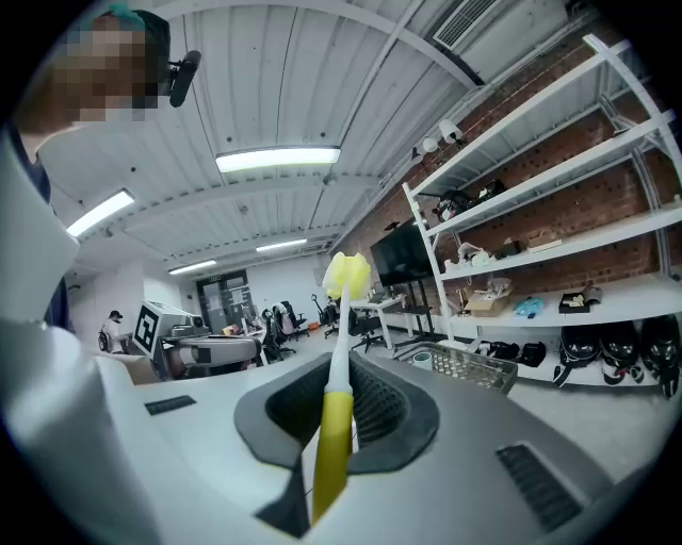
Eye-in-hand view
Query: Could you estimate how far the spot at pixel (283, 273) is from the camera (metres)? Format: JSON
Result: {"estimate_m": 5.08}
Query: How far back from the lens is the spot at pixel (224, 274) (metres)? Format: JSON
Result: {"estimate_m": 4.53}
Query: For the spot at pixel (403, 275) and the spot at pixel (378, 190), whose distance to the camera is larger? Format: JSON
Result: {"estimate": "spot at pixel (378, 190)"}
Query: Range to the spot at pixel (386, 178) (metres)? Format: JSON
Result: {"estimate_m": 2.28}
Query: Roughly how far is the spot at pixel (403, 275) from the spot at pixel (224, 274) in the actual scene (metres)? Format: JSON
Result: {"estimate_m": 5.22}
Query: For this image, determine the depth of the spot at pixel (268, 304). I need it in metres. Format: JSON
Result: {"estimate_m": 4.76}
